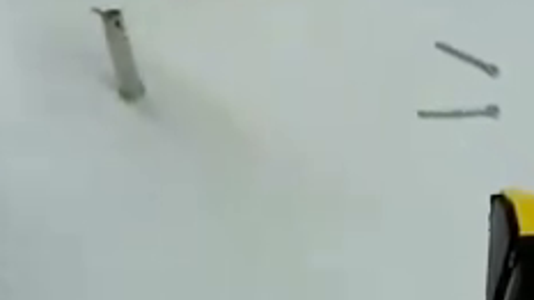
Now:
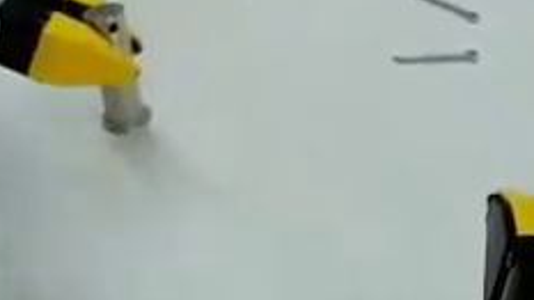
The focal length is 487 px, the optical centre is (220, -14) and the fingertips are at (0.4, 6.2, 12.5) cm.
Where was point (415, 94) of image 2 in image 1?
[436, 145]
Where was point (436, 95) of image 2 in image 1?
[457, 147]
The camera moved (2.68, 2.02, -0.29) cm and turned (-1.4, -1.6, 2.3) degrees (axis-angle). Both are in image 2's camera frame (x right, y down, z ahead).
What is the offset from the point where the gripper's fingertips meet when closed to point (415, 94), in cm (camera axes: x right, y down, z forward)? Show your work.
In image 1: (436, 145)
Lens distortion: too large to triangulate
Estimated depth ≈ 24.6 cm
Right of the camera ≈ 10.6 cm
Down from the camera ≈ 5.9 cm
From the fingertips = (right, down, depth) - fingertips = (10.6, 5.9, 24.6) - (0.4, 6.2, 12.5) = (10.2, -0.3, 12.1) cm
If I closed now, would that point be between the fingertips? no
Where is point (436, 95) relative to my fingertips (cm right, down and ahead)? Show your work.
In image 1: (457, 147)
Lens distortion: too large to triangulate
Estimated depth ≈ 24.2 cm
Right of the camera ≈ 11.8 cm
Down from the camera ≈ 5.9 cm
From the fingertips = (right, down, depth) - fingertips = (11.8, 5.9, 24.2) - (0.4, 6.2, 12.5) = (11.4, -0.3, 11.7) cm
If I closed now, would that point be between the fingertips? no
